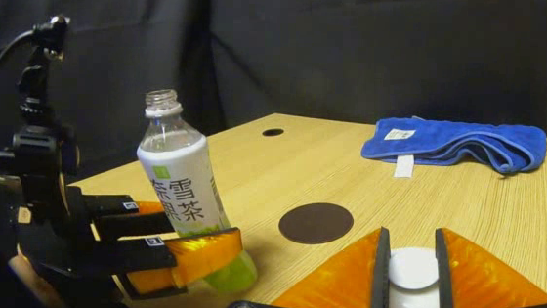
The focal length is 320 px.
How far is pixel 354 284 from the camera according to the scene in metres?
0.11

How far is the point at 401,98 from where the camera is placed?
58.3 centimetres

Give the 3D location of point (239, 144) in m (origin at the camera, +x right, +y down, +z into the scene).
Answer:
(-0.079, -0.023, 0.730)

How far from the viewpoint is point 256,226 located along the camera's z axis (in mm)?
400

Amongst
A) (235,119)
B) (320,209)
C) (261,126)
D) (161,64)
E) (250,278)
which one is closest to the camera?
(250,278)

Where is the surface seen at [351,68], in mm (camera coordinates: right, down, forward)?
(164, -209, 638)

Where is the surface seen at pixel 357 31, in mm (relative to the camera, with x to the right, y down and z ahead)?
(162, -286, 582)

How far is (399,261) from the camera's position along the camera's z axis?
4.80 inches

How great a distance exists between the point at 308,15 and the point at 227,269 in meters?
0.63

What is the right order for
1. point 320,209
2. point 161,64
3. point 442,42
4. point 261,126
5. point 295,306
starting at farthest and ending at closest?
point 161,64 → point 261,126 → point 442,42 → point 320,209 → point 295,306

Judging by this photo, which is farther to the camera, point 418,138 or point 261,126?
point 261,126

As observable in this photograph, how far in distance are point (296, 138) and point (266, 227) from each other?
1.144 ft

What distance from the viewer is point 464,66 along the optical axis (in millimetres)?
448

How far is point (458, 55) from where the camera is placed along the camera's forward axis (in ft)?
1.46

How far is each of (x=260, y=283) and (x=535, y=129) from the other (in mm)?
508

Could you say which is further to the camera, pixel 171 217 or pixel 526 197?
pixel 526 197

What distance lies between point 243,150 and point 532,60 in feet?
1.98

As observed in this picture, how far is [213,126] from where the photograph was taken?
42.39 inches

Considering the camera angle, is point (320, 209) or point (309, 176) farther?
point (309, 176)

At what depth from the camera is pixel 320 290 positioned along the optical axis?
0.11 m

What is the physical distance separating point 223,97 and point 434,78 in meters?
0.73

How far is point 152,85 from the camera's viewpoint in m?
1.01

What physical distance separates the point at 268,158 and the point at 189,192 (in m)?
0.39
